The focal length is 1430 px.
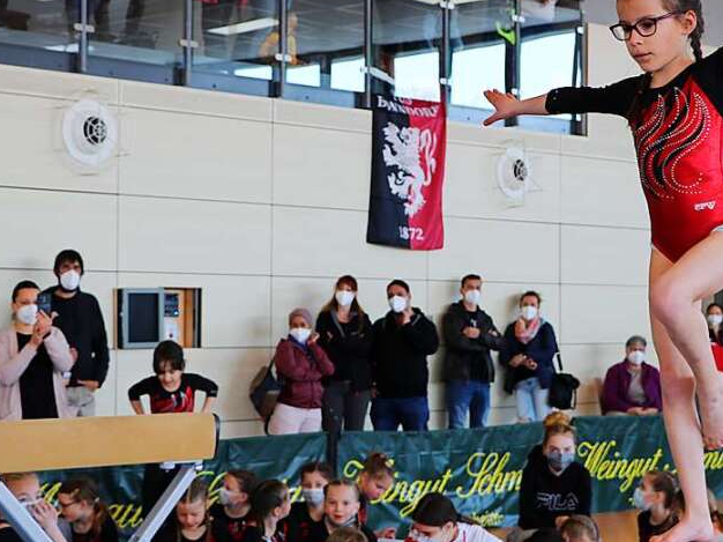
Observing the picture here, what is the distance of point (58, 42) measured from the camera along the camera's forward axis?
472 inches

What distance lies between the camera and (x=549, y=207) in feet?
53.4

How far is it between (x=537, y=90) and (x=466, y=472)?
16.7 feet

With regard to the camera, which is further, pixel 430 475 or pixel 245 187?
pixel 245 187

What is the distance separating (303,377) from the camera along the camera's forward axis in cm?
1275

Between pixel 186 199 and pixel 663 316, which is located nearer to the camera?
pixel 663 316

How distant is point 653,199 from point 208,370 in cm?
945

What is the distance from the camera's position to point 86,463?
6607 millimetres

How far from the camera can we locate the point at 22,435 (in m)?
6.33

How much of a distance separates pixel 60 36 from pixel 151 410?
11.1 ft

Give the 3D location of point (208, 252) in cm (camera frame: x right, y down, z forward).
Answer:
(-142, -17, 1330)

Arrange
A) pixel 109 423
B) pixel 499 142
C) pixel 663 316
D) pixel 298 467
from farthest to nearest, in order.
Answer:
pixel 499 142
pixel 298 467
pixel 109 423
pixel 663 316

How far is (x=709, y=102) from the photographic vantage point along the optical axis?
405cm

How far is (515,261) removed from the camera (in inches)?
623

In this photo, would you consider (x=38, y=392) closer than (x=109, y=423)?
No

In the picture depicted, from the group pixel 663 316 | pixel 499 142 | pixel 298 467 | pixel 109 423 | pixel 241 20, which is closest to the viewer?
pixel 663 316

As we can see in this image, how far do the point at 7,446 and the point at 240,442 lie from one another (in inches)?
171

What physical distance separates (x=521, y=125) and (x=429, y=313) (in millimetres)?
2512

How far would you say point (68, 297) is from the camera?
11.5 metres

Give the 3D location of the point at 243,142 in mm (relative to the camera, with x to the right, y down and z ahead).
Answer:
(-1116, -1209, 13514)

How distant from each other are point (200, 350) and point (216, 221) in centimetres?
121

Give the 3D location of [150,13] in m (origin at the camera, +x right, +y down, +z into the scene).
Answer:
(-1.82, -2.22, 12.34)

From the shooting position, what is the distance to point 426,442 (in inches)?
456
